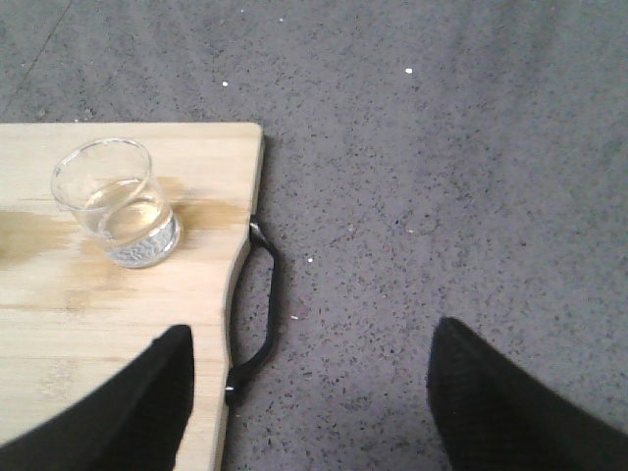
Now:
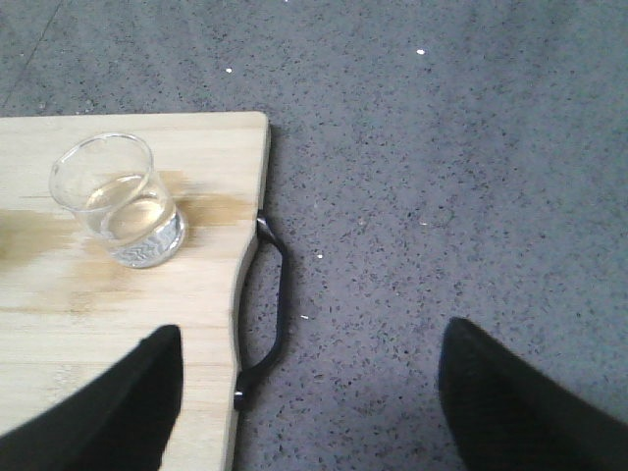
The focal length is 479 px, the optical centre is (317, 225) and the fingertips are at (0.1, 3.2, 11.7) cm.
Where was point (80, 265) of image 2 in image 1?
[77, 265]
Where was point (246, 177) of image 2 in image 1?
[240, 184]
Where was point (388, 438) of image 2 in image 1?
[373, 433]
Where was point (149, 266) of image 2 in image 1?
[144, 266]
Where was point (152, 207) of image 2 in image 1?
[149, 210]
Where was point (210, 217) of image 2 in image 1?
[204, 221]
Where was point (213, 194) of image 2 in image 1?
[207, 200]
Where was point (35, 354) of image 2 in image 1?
[30, 349]
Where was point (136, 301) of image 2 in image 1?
[131, 300]
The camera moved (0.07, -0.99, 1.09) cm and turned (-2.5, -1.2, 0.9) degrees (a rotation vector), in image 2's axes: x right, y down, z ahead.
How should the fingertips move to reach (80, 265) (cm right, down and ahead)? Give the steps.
In image 1: (77, 265)
Lens distortion: small
With the camera's turn undone = (77, 265) rotated by (2.5, 1.2, -0.9) degrees = (91, 247)
Parallax in y = 247 − 265 = -18 px
Pixels from centre = 247 − 225 = 22 px
Depth = (focal length × move down − pixels from centre × move ahead) ÷ parallax = (479 × (-0.99) − 22 × 1.09) ÷ (-18) = (-474.21 − 23.98) ÷ (-18) = -498.19 ÷ (-18) = 27.7 cm
Right of the camera ≈ -13.5 cm
Down from the camera ≈ 2.3 cm
Offset = (right, down, depth) − fingertips = (-13.5, 2.3, 27.7) − (0.1, 3.2, 11.7) = (-13.6, -0.9, 16.0) cm
Would closing now pinch that exact spot? no
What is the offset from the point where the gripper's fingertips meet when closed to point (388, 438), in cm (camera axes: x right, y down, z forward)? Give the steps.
In image 1: (373, 433)
Lens distortion: small
With the camera's turn undone = (373, 433) rotated by (2.5, 1.2, -0.9) degrees = (385, 408)
Parallax in y = 408 − 438 = -30 px
Pixels from centre = 408 − 225 = 183 px
Depth = (focal length × move down − pixels from centre × move ahead) ÷ parallax = (479 × (-0.99) − 183 × 1.09) ÷ (-30) = (-474.21 − 199.47) ÷ (-30) = -673.68 ÷ (-30) = 22.5 cm
Right of the camera = (x − centre x) × depth ÷ focal length = (388 − 317) × 22.5 ÷ 479 = 3.3 cm
Down from the camera = (y − centre y) × depth ÷ focal length = (438 − 225) × 22.5 ÷ 479 = 10.0 cm
Offset = (right, down, depth) − fingertips = (3.3, 10.0, 22.5) − (0.1, 3.2, 11.7) = (3.2, 6.8, 10.8) cm
Would closing now pinch that exact spot? no
